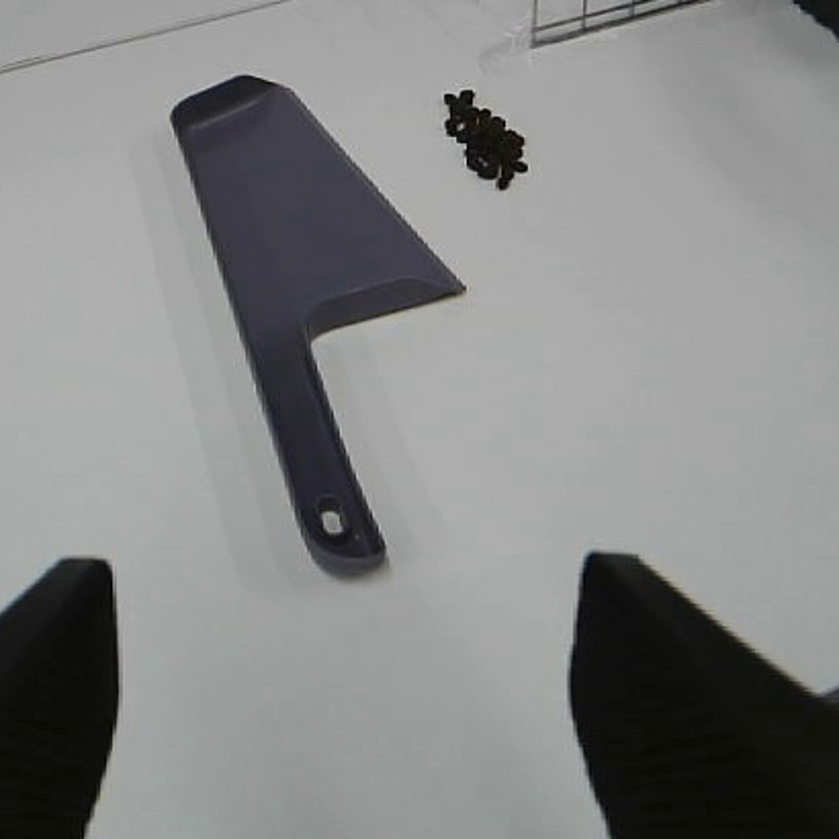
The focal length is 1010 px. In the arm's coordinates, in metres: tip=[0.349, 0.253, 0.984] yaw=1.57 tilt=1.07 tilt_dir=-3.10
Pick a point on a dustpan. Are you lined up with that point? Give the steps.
Dustpan: pixel (297, 254)
Spot straight below the gripper: below the image
Gap right in the image ~ -0.036 m
Gap up in the image ~ 0.338 m
Image right, in the arm's axes = (cos(yaw), sin(yaw)) = (cos(1.57), sin(1.57)) = (0.001, 1.000)
Image up, in the arm's axes = (-sin(yaw), cos(yaw)) = (-1.000, 0.001)
Move = gap right * image right + gap up * image up = -0.036 * (0.001, 1.000) + 0.338 * (-1.000, 0.001) = (-0.338, -0.036) m
Goal = tip + move = (0.349, 0.253) + (-0.338, -0.036) = (0.011, 0.217) m
Distance to move = sqrt((-0.338)**2 + (-0.036)**2) = 0.340 m
Lined up (within 0.02 m)? 0.340 >= 0.02, so no
